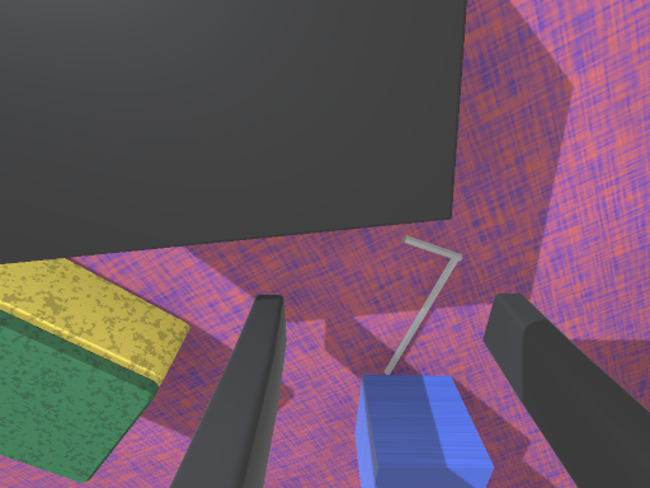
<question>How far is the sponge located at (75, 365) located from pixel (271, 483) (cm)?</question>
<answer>14 cm</answer>
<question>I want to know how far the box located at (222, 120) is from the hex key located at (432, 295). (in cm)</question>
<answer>10 cm</answer>
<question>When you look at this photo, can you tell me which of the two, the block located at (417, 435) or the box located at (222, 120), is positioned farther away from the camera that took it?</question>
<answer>the block</answer>
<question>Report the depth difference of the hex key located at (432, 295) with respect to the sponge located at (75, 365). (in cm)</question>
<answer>3 cm</answer>
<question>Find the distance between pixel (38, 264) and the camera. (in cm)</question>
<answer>11 cm</answer>
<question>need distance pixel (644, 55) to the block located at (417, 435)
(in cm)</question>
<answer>14 cm</answer>
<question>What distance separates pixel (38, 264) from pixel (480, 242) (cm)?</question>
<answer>16 cm</answer>
